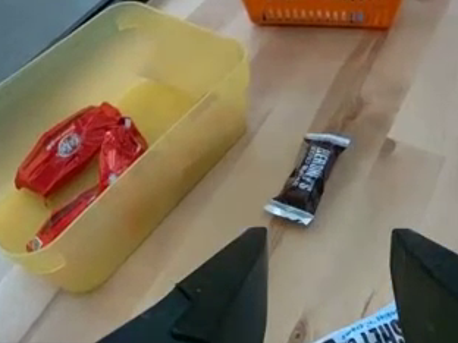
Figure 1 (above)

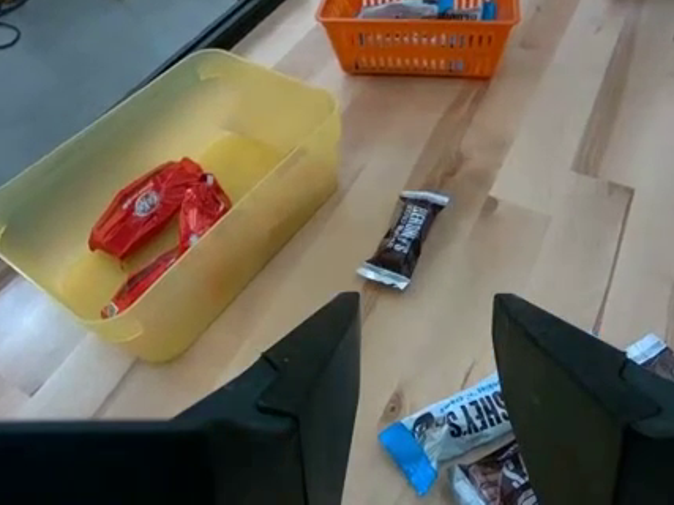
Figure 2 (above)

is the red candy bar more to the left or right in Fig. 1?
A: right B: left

B

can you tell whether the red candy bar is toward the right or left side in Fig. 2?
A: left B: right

A

